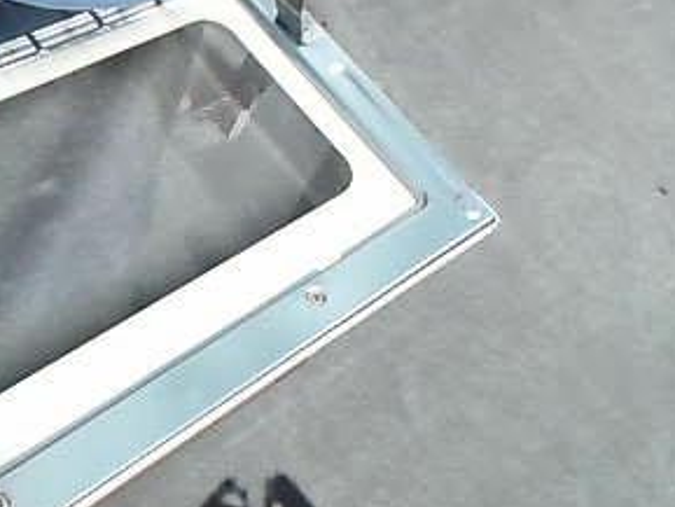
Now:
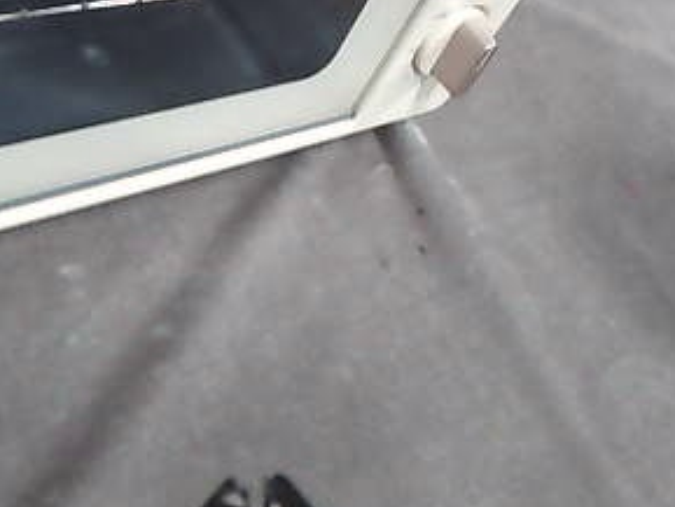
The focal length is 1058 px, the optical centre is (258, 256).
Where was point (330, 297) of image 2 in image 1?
[228, 130]
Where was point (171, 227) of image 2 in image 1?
[48, 77]
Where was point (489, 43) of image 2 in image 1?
out of view
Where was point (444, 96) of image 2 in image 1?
out of view
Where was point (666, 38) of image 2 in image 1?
out of view
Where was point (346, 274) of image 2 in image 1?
[244, 104]
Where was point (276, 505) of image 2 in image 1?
on the gripper
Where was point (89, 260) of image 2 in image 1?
out of view
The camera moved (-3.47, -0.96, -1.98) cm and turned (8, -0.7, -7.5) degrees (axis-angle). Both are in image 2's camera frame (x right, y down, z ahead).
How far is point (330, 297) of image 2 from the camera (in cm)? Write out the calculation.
In image 1: (228, 130)
Lens distortion: small
Without the rotation = (228, 130) rotated by (-8, 0.7, 7.5) degrees = (248, 276)
Parallax in x = 248 − 330 = -82 px
Pixels from centre = 248 − 258 = -10 px
Depth = (focal length × move right − pixels from centre × move ahead) / parallax = (1058 × (-3.47) − (-10) × (-1.98)) / (-82) = (-3671.26 − 19.8) / (-82) = -3691.06 / (-82) = 45.0 cm
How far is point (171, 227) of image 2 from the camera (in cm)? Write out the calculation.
In image 1: (48, 77)
Lens distortion: small
Without the rotation = (48, 77) rotated by (-8, 0.7, 7.5) degrees = (80, 202)
Parallax in x = 80 − 171 = -91 px
Pixels from centre = 80 − 258 = -178 px
Depth = (focal length × move right − pixels from centre × move ahead) / parallax = (1058 × (-3.47) − (-178) × (-1.98)) / (-91) = (-3671.26 − 352.44) / (-91) = -4023.7 / (-91) = 44.2 cm
